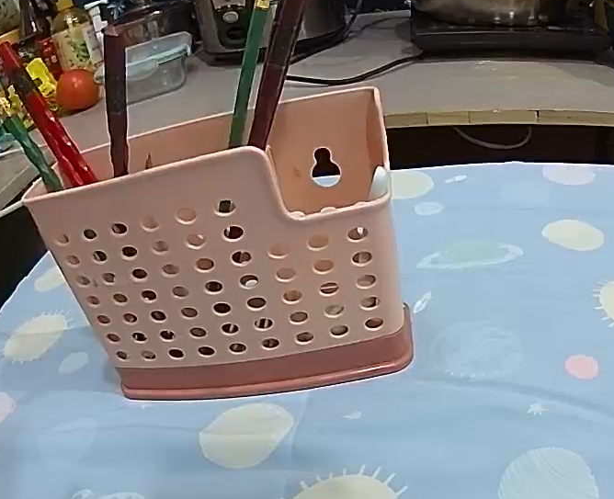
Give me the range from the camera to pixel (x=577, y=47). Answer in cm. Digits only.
69.6
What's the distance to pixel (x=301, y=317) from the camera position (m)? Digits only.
0.302
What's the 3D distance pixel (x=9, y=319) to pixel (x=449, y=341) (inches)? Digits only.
15.2
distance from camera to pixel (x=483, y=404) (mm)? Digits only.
278
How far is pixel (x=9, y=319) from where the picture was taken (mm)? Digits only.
470
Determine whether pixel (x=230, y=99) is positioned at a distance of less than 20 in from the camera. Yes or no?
No
